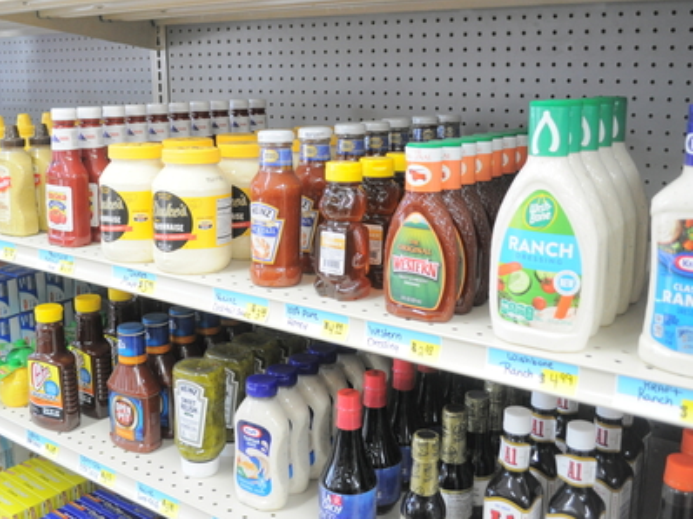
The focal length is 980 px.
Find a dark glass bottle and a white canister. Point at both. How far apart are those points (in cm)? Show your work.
Dark glass bottle: at (404, 415), depth ≈ 126.3 cm
White canister: at (192, 213), depth ≈ 119.3 cm
Offset across the image ≈ 37.5 cm
Depth offset = 126.3 - 119.3 = 7.0 cm
Total distance = sqrt(offset across the image^2 + depth offset^2) = sqrt(37.5^2 + 7.0^2) = 38.1 cm
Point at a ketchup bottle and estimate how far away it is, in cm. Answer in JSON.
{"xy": [67, 185], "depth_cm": 132.8}
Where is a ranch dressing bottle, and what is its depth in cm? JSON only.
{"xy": [547, 246], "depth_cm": 96.2}
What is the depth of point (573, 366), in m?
0.945
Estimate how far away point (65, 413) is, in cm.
141.5
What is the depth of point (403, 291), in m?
1.052
